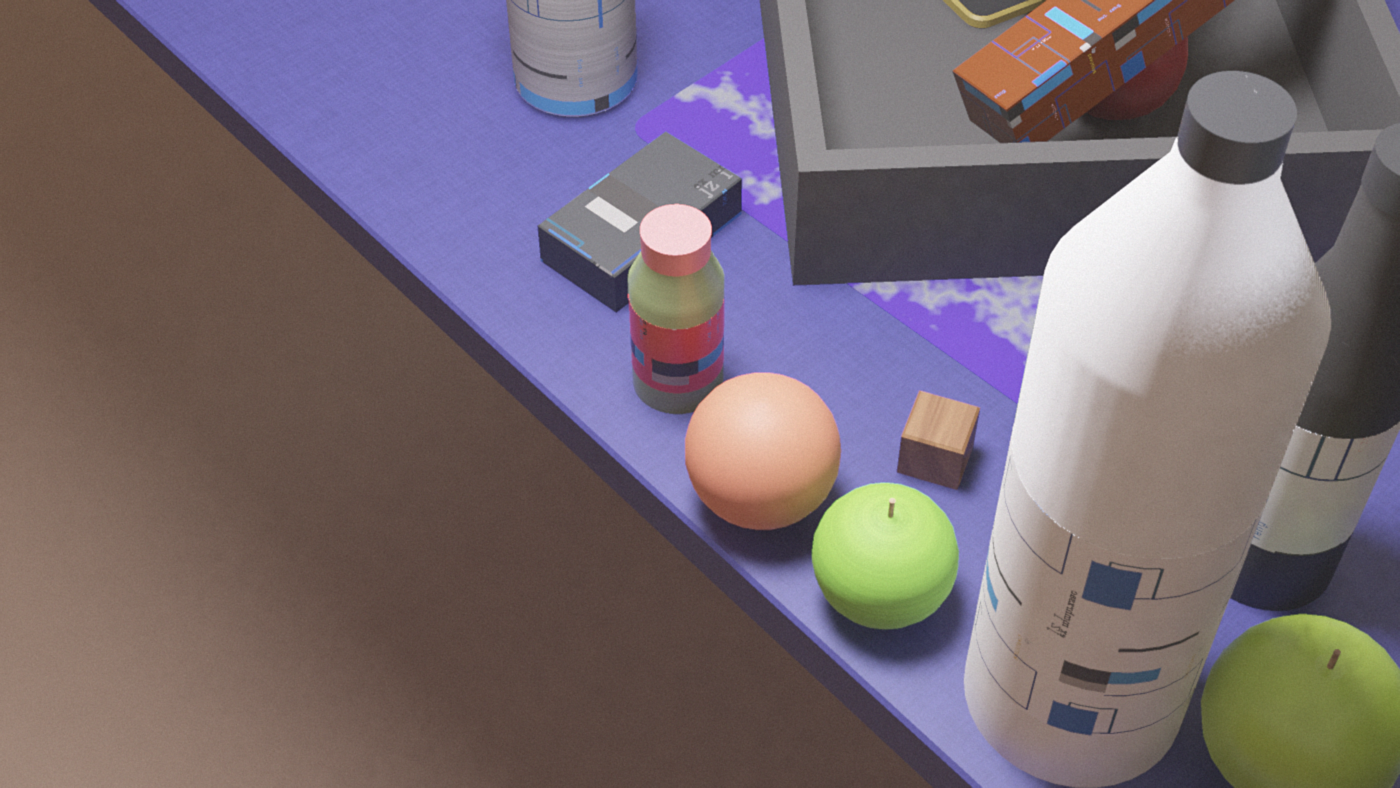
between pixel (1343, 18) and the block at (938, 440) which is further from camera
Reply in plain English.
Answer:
Pixel (1343, 18) is more distant.
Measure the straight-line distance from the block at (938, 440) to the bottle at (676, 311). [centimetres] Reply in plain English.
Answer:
12.6 centimetres
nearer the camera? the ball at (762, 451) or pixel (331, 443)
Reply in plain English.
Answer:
The ball at (762, 451), by the look of it.
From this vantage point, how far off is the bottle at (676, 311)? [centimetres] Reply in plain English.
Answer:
80.1 centimetres, roughly.
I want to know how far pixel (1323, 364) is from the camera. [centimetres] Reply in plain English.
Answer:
67.6 centimetres from the camera.
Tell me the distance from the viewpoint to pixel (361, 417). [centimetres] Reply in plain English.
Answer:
Depth: 190.1 centimetres.
